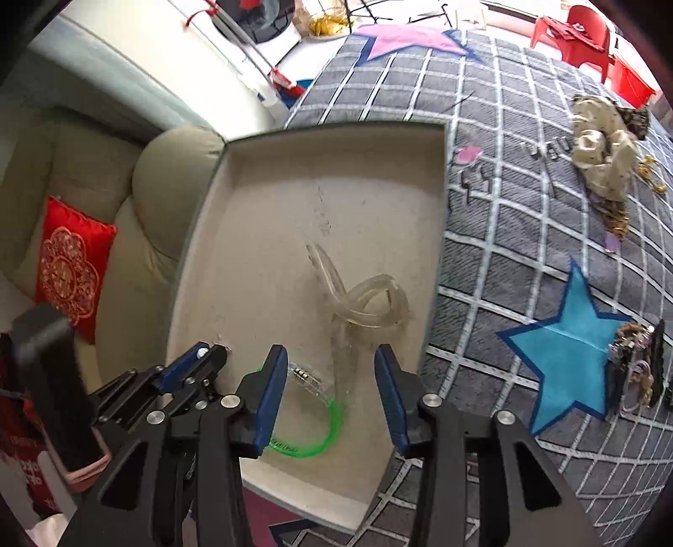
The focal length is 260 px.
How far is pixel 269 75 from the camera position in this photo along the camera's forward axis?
0.83m

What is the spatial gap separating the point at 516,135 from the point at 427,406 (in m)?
0.23

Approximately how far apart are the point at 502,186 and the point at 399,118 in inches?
4.40

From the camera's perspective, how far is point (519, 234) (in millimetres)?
145

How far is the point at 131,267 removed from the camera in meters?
0.44

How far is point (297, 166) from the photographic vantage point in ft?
0.71

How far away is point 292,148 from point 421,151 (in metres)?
0.11

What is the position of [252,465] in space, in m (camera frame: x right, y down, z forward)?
(-0.066, 0.153, 0.176)

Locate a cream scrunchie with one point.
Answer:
(606, 164)

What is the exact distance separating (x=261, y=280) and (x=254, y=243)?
0.116 ft

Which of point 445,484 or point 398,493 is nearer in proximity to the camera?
point 445,484

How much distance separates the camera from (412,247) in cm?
16.9

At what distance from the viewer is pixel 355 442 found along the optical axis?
0.16 metres

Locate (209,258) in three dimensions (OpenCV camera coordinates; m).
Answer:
(-0.118, -0.028, 0.234)

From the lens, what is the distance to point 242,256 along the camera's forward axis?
8.65 inches

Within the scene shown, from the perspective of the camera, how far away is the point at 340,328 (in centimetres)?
17.7

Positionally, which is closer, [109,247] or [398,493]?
[398,493]
